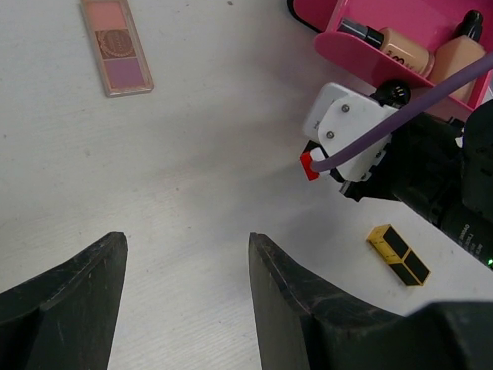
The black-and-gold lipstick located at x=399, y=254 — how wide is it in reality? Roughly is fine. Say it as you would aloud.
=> Three centimetres.
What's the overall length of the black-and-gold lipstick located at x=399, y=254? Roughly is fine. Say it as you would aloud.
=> Eight centimetres.
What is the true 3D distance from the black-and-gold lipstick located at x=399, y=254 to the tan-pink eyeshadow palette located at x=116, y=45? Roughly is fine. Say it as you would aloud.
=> Thirty-seven centimetres.
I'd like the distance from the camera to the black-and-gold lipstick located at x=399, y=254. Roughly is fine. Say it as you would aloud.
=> Forty-three centimetres.
